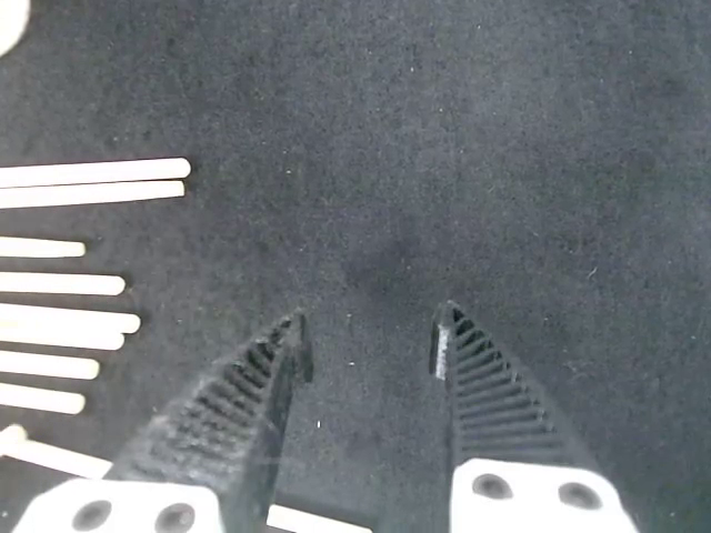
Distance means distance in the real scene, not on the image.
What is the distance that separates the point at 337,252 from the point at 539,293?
0.07m

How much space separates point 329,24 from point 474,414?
0.408 ft

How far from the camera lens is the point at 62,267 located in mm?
159

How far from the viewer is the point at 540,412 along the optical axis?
95mm

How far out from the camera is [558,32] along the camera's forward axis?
0.16 m

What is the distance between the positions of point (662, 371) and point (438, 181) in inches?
3.76

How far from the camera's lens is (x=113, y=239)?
0.16 meters

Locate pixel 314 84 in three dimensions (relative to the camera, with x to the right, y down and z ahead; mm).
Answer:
(-11, -55, 159)

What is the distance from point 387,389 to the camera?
162 mm

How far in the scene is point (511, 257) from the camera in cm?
16.2

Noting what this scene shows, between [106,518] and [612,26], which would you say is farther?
[612,26]

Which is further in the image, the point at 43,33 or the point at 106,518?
the point at 43,33

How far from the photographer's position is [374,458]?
0.16 m

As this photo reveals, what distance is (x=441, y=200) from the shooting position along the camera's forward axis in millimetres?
161

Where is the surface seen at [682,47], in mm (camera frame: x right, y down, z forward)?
(107, -68, 161)

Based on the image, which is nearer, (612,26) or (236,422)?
(236,422)

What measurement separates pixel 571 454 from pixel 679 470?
111mm

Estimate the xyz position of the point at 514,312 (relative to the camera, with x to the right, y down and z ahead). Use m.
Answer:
(0.054, 0.017, 0.163)

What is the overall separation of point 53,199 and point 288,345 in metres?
0.10

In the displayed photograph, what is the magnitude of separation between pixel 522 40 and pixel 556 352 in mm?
100

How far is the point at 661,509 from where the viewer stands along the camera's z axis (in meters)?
0.17
